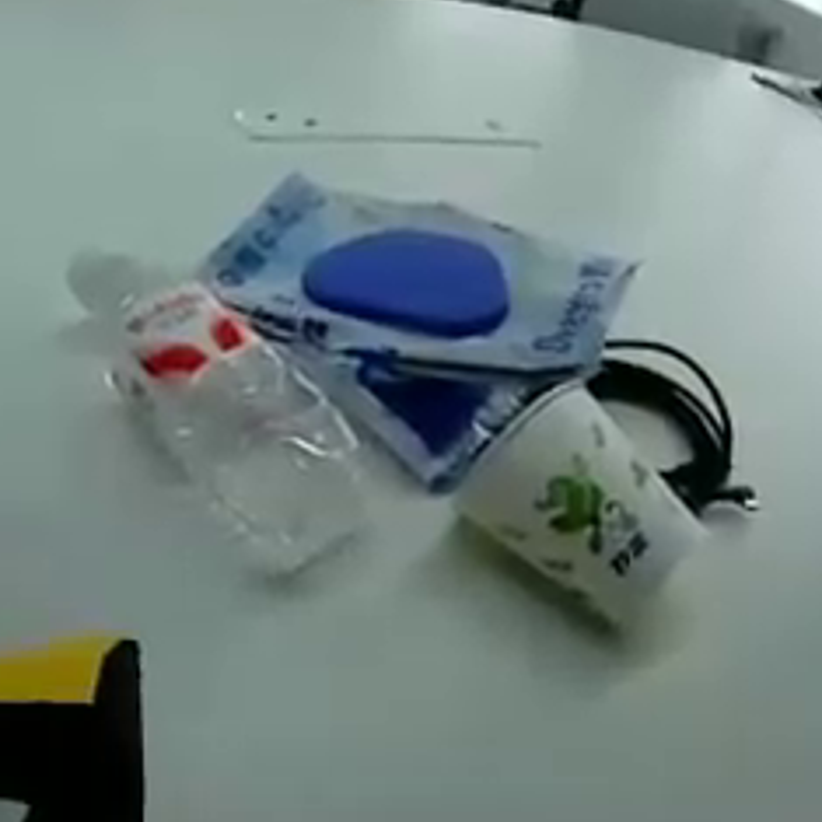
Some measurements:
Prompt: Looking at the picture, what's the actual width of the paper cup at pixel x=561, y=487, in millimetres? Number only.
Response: 80

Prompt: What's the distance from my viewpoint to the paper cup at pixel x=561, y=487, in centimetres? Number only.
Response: 26.6

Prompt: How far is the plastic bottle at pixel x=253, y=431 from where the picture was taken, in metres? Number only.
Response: 0.253

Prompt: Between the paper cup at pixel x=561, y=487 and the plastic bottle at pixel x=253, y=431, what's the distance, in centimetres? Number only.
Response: 11.4

